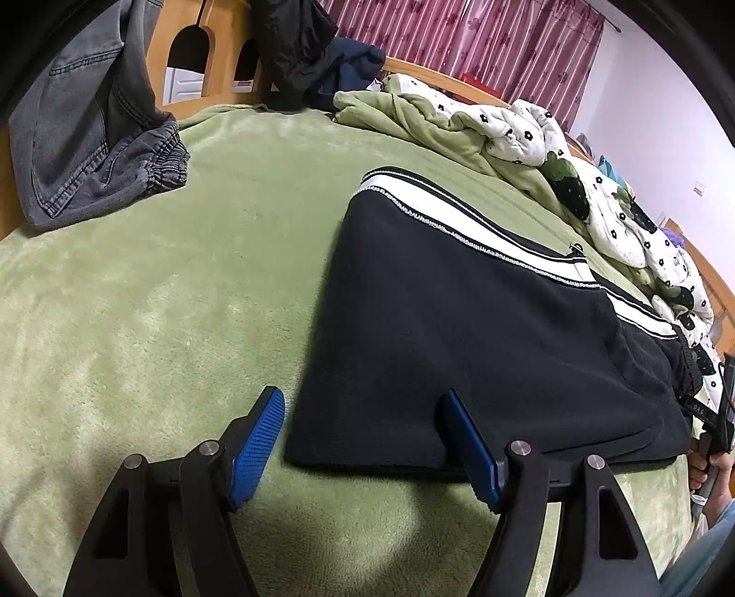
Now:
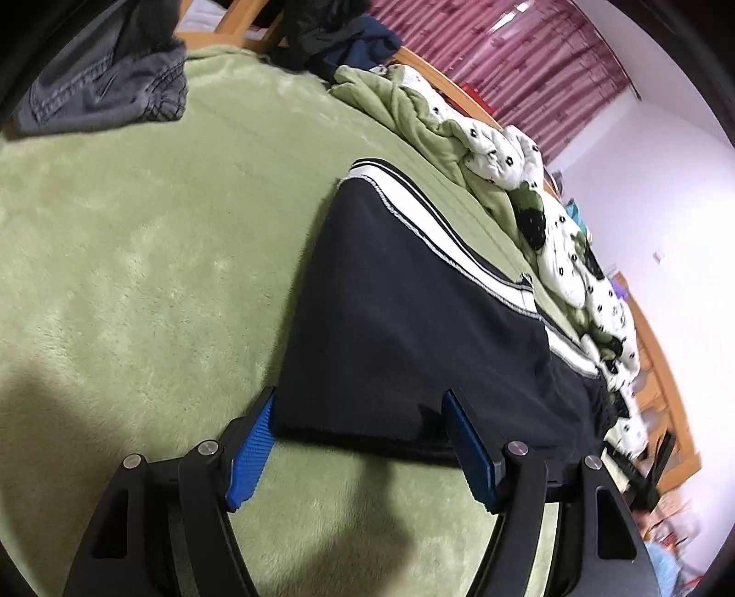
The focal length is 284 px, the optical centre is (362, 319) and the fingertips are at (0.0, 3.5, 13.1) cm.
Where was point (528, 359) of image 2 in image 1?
[595, 336]
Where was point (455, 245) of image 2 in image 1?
[491, 233]
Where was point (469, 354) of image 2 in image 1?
[521, 346]
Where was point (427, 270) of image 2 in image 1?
[462, 266]
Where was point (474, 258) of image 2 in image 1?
[515, 241]
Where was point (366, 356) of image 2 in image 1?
[387, 374]
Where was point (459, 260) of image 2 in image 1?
[497, 247]
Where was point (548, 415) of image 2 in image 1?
[625, 394]
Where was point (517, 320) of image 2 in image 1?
[575, 295]
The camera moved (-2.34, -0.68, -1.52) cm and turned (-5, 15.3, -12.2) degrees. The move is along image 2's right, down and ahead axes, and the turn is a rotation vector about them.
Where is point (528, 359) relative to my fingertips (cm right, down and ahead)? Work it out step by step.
In image 1: (595, 336)
Lens distortion: too large to triangulate
Estimated depth ~ 21.9 cm
Right of the camera ~ 14.6 cm
Down from the camera ~ 3.5 cm
From the fingertips = (right, down, depth) - fingertips = (14.6, 3.5, 21.9) - (0.0, 3.5, 13.1) = (14.6, 0.0, 8.8) cm
Would the fingertips close on that exact spot? no
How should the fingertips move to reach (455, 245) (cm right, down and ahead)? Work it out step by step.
In image 1: (491, 233)
Lens distortion: too large to triangulate
Estimated depth ~ 26.6 cm
Right of the camera ~ 9.3 cm
Down from the camera ~ -7.4 cm
From the fingertips = (right, down, depth) - fingertips = (9.3, -7.4, 26.6) - (0.0, 3.5, 13.1) = (9.3, -10.9, 13.5) cm
Would the fingertips close on that exact spot? no
